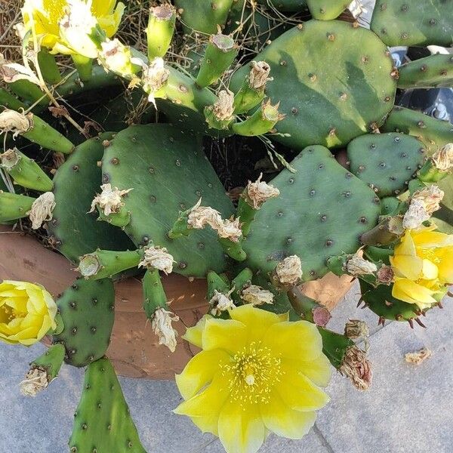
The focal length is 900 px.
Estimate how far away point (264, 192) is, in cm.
50.2
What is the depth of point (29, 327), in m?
0.504
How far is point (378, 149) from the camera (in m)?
0.656
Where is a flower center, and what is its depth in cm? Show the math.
Pixel: (252, 374)
Endpoints: (239, 404), (265, 346)
Size in pixels = sqrt((265 - 239)^2 + (404 - 346)^2) = 64 px
Actual size: about 3.8 cm
Distance from the camera = focal length * actual size / size in pixels = 900 * 3.8 / 64 = 53.4 cm
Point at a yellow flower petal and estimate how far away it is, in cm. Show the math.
Pixel: (294, 340)
Endpoints: (266, 335), (322, 344)
Size in pixels = sqrt((322 - 266)^2 + (344 - 335)^2) = 57 px
Actual size: about 3.3 cm
Distance from the camera = focal length * actual size / size in pixels = 900 * 3.3 / 57 = 52.1 cm
